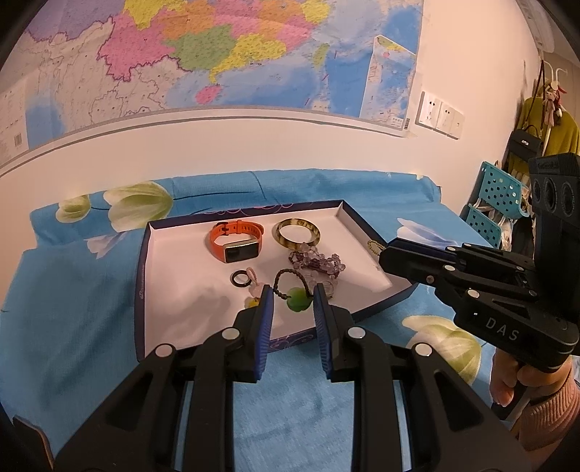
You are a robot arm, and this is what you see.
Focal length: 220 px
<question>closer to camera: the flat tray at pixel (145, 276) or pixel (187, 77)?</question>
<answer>The flat tray at pixel (145, 276).</answer>
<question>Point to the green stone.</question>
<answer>(298, 304)</answer>
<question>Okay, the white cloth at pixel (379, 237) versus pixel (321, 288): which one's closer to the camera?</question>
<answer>White cloth not visible.</answer>
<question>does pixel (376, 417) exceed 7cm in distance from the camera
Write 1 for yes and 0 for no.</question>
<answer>0</answer>
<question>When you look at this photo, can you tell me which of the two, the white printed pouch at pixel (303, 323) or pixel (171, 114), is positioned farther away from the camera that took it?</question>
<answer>Can't see any white printed pouch.</answer>
